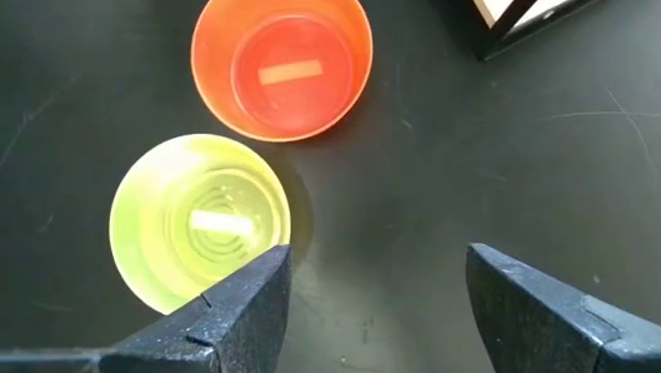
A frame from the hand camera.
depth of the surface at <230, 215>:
11.9 inches
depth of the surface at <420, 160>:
11.6 inches
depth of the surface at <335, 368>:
11.4 inches
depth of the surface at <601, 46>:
11.4 inches
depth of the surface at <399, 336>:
11.3 inches
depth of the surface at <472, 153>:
11.5 inches
